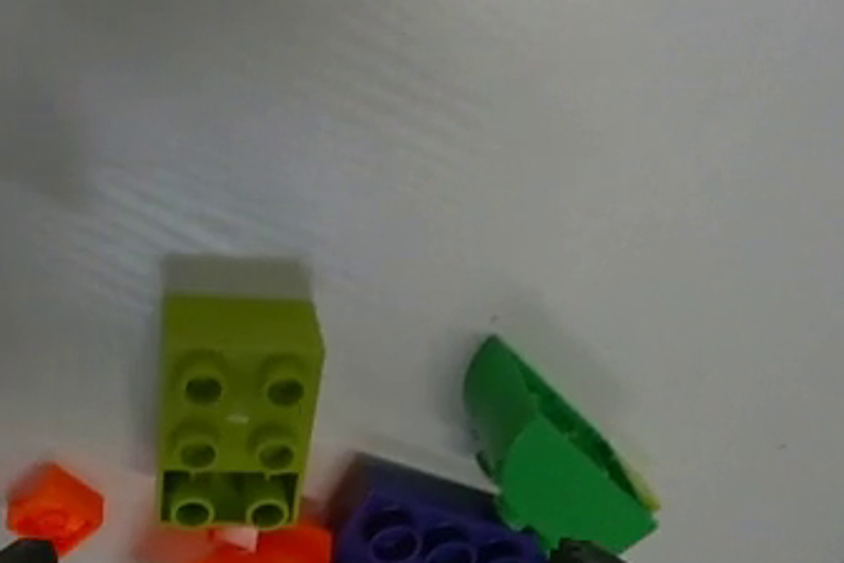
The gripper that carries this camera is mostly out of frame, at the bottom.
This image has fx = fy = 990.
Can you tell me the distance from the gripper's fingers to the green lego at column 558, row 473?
about 3.1 in
